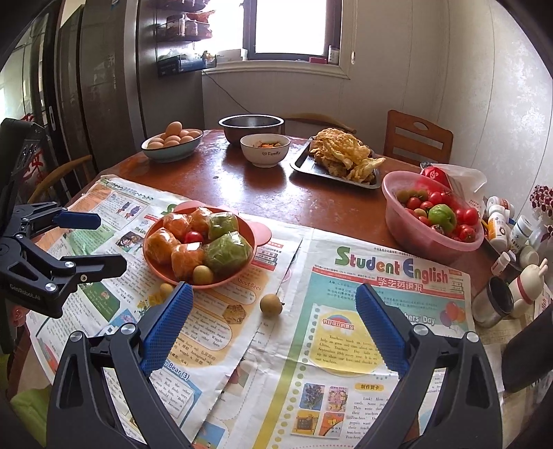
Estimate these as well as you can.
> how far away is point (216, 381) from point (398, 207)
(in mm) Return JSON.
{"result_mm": 295}
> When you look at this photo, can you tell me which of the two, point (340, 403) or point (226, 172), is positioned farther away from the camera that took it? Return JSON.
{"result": "point (226, 172)"}
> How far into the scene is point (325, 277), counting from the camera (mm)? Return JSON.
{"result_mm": 250}
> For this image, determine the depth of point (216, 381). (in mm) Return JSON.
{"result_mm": 151}
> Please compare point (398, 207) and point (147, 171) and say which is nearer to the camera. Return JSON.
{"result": "point (398, 207)"}
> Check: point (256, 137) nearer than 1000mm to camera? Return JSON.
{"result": true}
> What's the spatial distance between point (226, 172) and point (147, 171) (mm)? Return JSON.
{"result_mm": 220}
